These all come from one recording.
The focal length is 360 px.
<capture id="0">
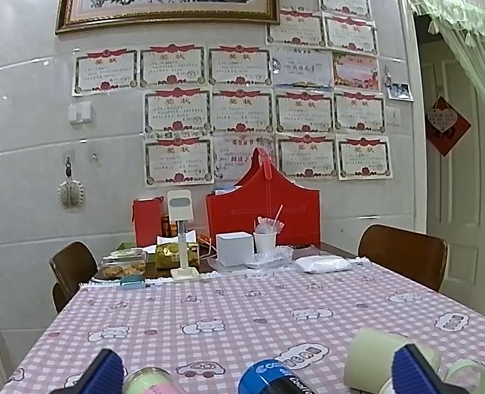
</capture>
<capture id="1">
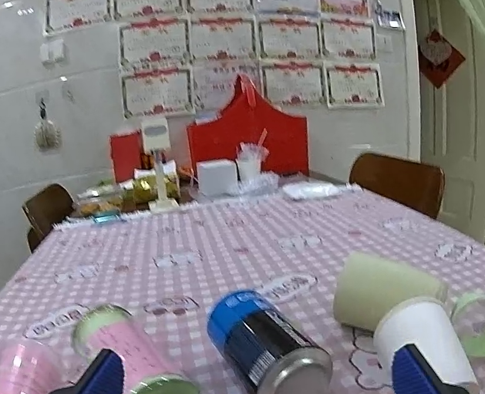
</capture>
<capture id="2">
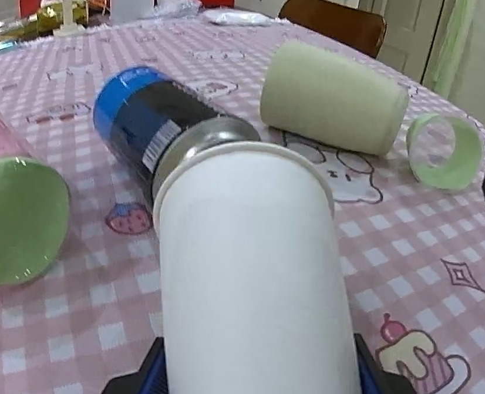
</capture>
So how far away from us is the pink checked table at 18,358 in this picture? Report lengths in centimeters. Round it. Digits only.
12

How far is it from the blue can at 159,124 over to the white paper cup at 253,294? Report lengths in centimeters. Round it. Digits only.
11

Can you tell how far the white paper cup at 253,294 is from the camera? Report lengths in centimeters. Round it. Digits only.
9

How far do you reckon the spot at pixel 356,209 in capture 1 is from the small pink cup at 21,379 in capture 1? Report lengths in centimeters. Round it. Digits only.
73

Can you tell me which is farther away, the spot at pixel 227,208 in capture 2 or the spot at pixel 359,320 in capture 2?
spot at pixel 359,320 in capture 2

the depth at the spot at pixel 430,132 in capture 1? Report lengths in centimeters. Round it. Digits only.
227

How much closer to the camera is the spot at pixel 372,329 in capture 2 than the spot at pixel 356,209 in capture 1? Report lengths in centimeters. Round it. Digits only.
64

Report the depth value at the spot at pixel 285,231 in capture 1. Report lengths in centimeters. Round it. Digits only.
68

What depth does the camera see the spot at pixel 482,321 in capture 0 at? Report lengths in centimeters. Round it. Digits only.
53

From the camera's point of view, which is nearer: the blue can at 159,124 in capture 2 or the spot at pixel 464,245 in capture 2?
blue can at 159,124 in capture 2

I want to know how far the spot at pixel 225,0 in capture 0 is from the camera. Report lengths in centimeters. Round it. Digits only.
144

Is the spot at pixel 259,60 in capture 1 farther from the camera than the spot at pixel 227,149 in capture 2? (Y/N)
Y

